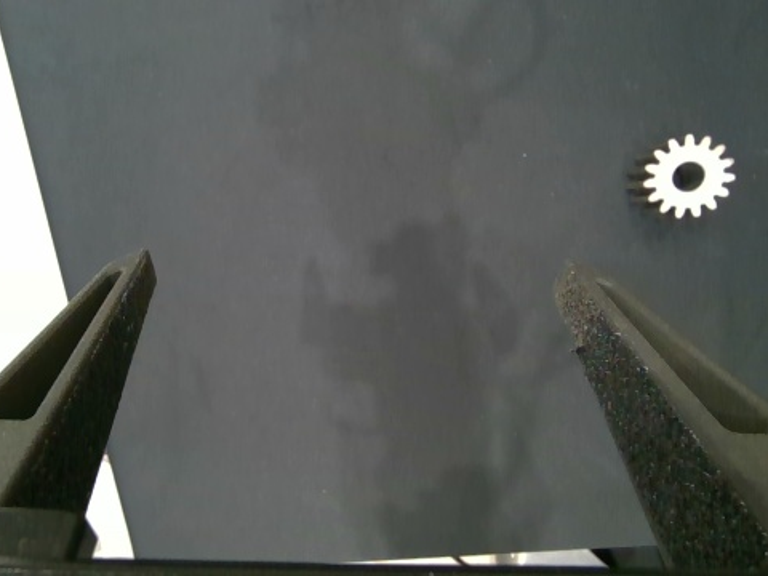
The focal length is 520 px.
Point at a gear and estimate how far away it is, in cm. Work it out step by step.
Position in the image: (690, 175)
Opposite edges: (650, 176), (733, 176)
Size in the image = 733 − 650 = 83 px
Actual size ≈ 4.1 cm
Depth = focal length × actual size / size in the image = 520 × 4.1 / 83 = 25.7 cm
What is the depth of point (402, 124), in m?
0.319
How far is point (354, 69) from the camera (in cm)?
32.0
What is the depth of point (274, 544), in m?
0.376
